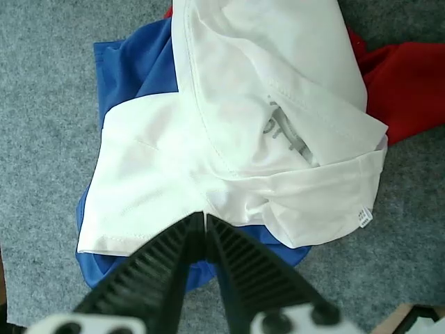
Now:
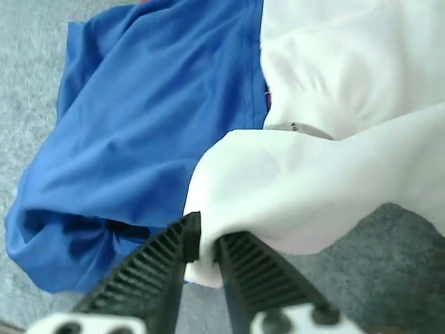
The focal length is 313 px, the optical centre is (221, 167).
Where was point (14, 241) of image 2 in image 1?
[91, 272]
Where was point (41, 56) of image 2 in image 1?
[70, 81]
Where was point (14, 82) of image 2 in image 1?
[47, 110]
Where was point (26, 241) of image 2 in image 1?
[104, 272]
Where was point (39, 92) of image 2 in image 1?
[76, 118]
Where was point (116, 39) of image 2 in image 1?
[153, 60]
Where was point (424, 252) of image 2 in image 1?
out of view
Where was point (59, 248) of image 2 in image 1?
hidden
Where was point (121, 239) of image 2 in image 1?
hidden
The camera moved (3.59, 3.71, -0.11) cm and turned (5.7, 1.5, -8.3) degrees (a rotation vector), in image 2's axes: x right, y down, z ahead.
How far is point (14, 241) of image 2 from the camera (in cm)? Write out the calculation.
Match in image 1: (91, 272)
Lens distortion: small
With the camera's turn undone = (91, 272) rotated by (-5.7, -1.5, 8.3) degrees = (59, 288)
Disparity in y = 288 − 241 = 47 px
Pixels from centre = 288 − 167 = 121 px
Depth = (focal length × move down − pixels from centre × move ahead) ÷ disparity = (313 × 3.71 − 121 × (-0.11)) ÷ 47 = (1161.23 − (-13.31)) ÷ 47 = 1174.54 ÷ 47 = 25.0 cm
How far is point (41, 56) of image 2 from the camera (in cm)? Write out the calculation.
Match in image 1: (70, 81)
Lens distortion: small
With the camera's turn undone = (70, 81) rotated by (-5.7, -1.5, 8.3) degrees = (75, 92)
Disparity in y = 92 − 56 = 36 px
Pixels from centre = 92 − 167 = -75 px
Depth = (focal length × move down − pixels from centre × move ahead) ÷ disparity = (313 × 3.71 − (-75) × (-0.11)) ÷ 36 = (1161.23 − 8.25) ÷ 36 = 1152.98 ÷ 36 = 32.0 cm
